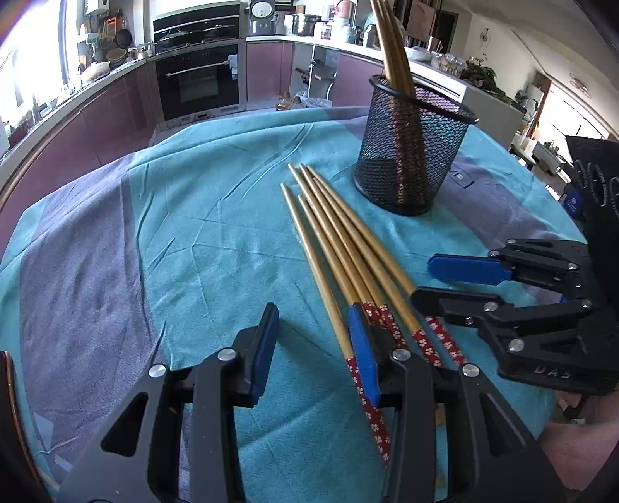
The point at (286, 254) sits 14.6 centimeters from the camera.
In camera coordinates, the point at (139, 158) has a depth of 18.8 centimeters.
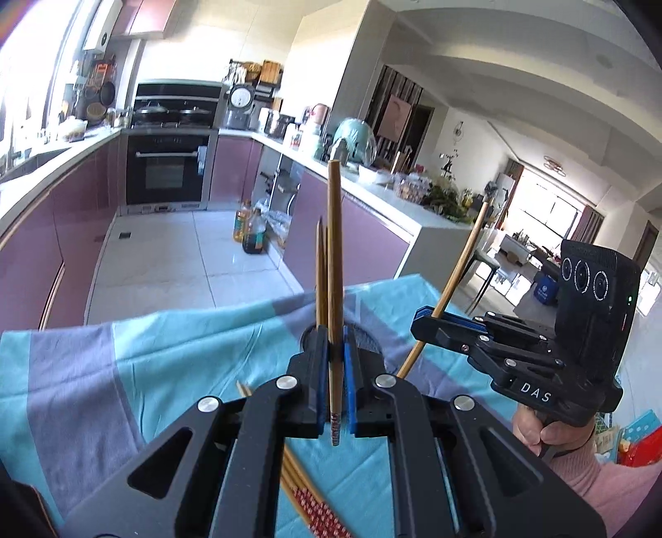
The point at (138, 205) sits 168.1 centimeters from the camera.
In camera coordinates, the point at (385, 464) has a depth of 21.9 centimeters.
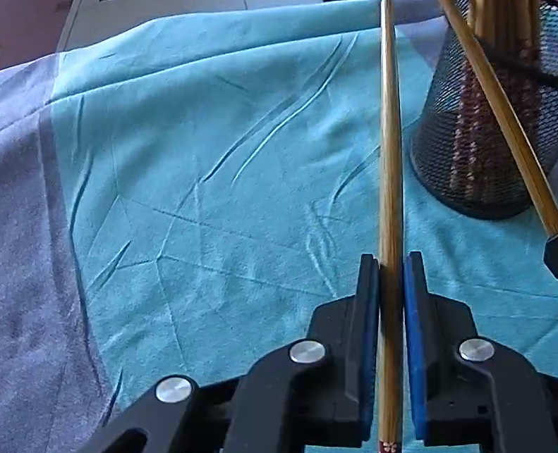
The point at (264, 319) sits 17.8 centimeters from the camera.
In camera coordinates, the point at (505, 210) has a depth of 19.7 centimeters.
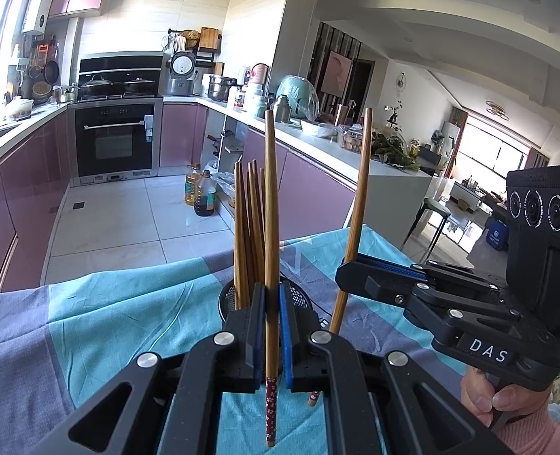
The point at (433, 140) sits 513.0 centimeters from the camera.
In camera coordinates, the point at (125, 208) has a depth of 161.8 centimeters.
